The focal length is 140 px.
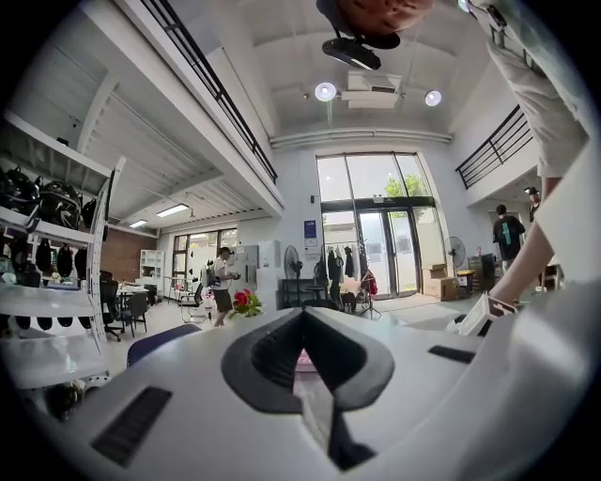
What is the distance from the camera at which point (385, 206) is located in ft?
11.209

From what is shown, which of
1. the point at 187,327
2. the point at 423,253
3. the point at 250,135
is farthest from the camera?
the point at 423,253

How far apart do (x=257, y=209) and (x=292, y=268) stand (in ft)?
6.546

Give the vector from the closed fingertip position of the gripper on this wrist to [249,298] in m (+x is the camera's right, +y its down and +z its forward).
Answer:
(-0.174, 0.141, 0.313)

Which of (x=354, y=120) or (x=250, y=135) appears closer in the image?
(x=250, y=135)

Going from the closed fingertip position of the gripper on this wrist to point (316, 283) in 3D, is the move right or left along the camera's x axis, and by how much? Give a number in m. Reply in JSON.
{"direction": "right", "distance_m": 0.362}

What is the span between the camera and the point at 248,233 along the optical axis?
369.3 centimetres

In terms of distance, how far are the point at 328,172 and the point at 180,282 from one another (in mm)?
6238

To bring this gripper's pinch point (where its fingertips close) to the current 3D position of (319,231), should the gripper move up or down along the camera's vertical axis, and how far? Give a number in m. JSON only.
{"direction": "up", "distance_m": 0.218}

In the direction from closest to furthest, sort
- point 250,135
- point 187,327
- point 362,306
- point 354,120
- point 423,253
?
1. point 187,327
2. point 250,135
3. point 362,306
4. point 423,253
5. point 354,120

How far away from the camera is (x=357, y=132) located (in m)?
3.333

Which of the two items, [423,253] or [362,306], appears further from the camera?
[423,253]

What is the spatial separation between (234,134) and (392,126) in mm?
4700

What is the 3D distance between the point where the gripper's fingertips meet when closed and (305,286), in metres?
3.158

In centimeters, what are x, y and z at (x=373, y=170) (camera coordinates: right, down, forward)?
(214.5, -200.9, 368.1)

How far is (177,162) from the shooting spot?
63.40 inches

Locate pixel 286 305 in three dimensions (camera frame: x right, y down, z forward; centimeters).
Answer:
(-31.7, 155.0, 304.8)

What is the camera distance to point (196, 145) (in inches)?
48.80

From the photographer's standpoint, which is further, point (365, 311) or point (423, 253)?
point (423, 253)

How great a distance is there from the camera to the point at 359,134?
3344 mm

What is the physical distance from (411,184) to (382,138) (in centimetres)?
164.3

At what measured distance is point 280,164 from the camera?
3918mm

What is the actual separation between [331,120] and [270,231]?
3558 mm

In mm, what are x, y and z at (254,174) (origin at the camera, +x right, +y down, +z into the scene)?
(-808, -1112, 2262)

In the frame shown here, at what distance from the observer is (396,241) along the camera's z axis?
10.693 feet

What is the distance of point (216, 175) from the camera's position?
1.898 metres

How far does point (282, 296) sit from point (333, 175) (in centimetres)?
351.2
